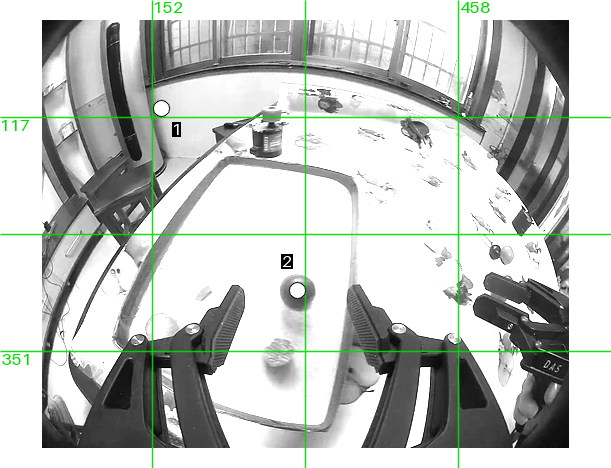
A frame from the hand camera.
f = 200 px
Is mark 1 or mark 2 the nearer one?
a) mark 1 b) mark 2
b
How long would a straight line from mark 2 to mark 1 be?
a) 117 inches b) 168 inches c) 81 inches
c
